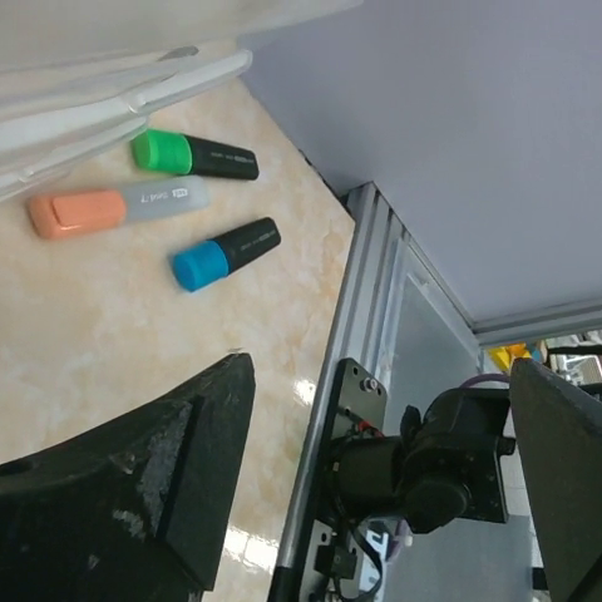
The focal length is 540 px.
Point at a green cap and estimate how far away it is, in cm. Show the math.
Position in the image: (159, 147)
Edge pixels: (132, 147), (190, 155)
Apparent size = sqrt((190 - 132)**2 + (155 - 147)**2) = 59 px
Actual size ~ 3.5 cm
Depth = focal length * actual size / apparent size = 540 * 3.5 / 59 = 32.0 cm
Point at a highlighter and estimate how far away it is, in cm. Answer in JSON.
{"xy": [70, 213], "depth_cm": 28.1}
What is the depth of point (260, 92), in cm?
52.3
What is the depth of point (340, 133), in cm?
56.2
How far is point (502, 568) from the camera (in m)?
0.688
